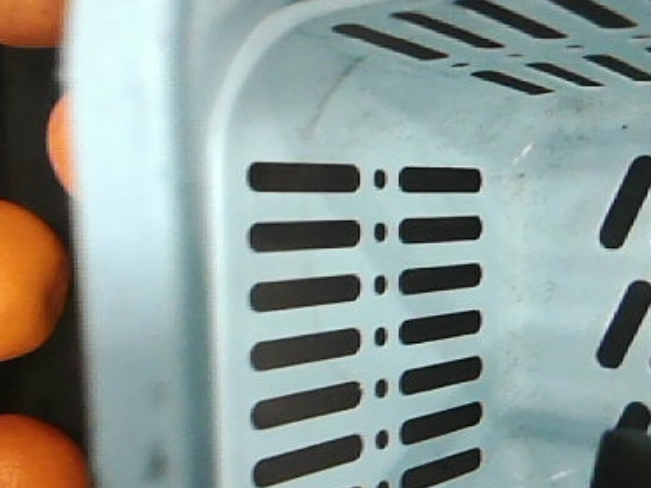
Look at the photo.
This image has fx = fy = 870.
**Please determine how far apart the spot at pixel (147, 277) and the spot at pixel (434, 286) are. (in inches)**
8.6 inches

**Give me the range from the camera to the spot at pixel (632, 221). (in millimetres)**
292 millimetres

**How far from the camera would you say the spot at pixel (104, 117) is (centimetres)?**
7.7 centimetres

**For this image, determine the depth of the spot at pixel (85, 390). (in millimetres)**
499 millimetres

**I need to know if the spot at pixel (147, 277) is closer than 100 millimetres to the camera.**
Yes

